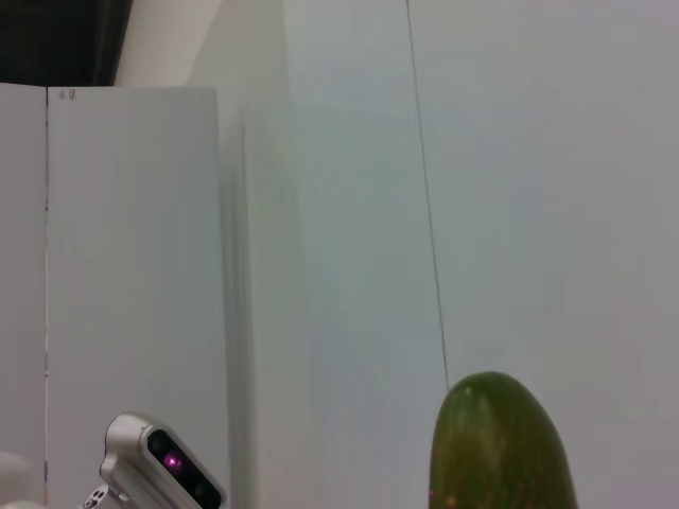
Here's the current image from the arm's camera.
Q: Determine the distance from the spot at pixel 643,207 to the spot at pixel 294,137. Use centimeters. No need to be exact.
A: ~68 centimeters
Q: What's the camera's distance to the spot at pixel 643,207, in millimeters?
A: ~453 millimeters
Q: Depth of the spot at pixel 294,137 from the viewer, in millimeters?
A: ~1043 millimeters
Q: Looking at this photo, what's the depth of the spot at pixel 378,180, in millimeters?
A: ~788 millimeters
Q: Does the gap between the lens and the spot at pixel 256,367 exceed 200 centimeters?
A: no
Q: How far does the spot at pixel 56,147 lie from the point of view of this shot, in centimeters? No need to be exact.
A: ~134 centimeters
